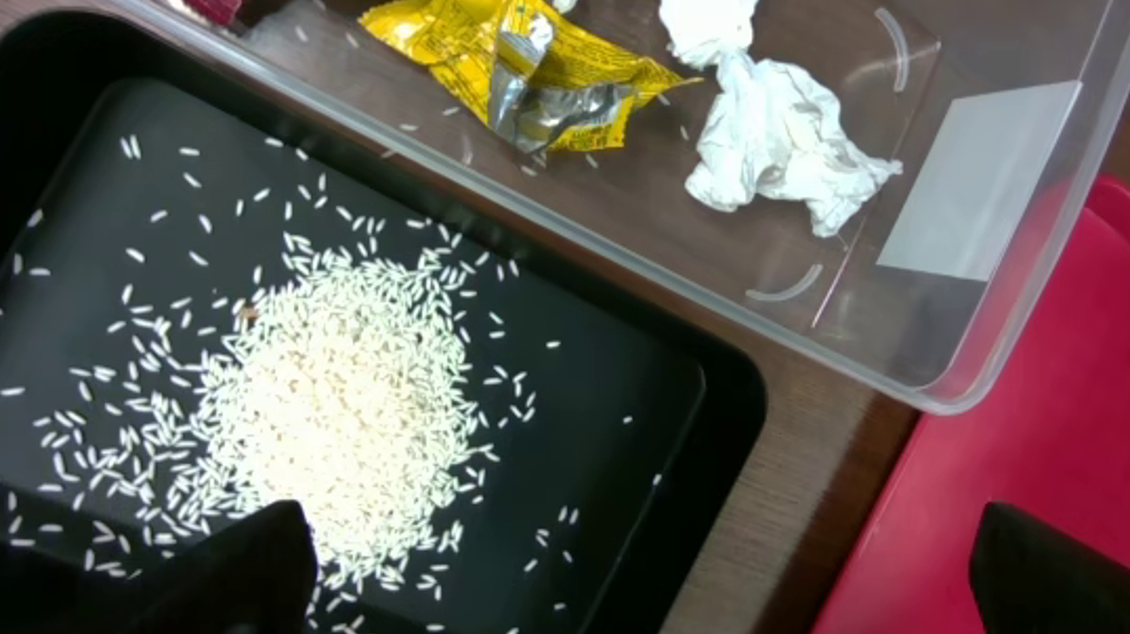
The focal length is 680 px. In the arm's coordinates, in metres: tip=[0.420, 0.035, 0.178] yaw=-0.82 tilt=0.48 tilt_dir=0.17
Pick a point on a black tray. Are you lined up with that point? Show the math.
Black tray: pixel (85, 82)
Spot straight below the gripper: (516, 353)
Error right in the picture ≈ -0.140 m
Error up in the picture ≈ 0.093 m
Picture right, in the arm's axes = (cos(yaw), sin(yaw)) = (cos(-0.82), sin(-0.82)) = (0.682, -0.731)
Picture up, in the arm's axes = (-sin(yaw), cos(yaw)) = (0.731, 0.682)
Move = error right × picture right + error up × picture up = -0.140 × (0.682, -0.731) + 0.093 × (0.731, 0.682) = (-0.027, 0.166) m
New position = tip + move = (0.420, 0.035) + (-0.027, 0.166) = (0.393, 0.201) m
Distance to move = √((-0.027)² + 0.166²) = 0.168 m
Lined up (within 0.02 m)? 0.168 ≥ 0.02, so no
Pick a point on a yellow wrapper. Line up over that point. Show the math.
Yellow wrapper: pixel (551, 82)
Spot straight below the gripper: (516, 353)
Error right in the picture ≈ 0.009 m
Error up in the picture ≈ 0.100 m
Picture right, in the arm's axes = (cos(yaw), sin(yaw)) = (cos(-0.82), sin(-0.82)) = (0.682, -0.731)
Picture up, in the arm's axes = (-sin(yaw), cos(yaw)) = (0.731, 0.682)
Move = error right × picture right + error up × picture up = 0.009 × (0.682, -0.731) + 0.100 × (0.731, 0.682) = (0.079, 0.062) m
New position = tip + move = (0.420, 0.035) + (0.079, 0.062) = (0.499, 0.097) m
Distance to move = √(0.079² + 0.062²) = 0.100 m
Lined up to begin with (within 0.02 m)? 0.100 ≥ 0.02, so no
